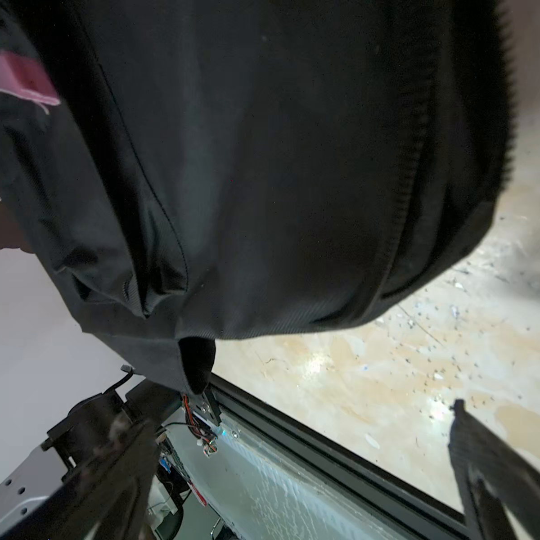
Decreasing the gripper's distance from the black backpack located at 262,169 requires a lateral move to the left.
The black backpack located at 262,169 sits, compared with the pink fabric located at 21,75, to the right in the photo.
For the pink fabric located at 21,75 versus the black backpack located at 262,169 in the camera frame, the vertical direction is up.
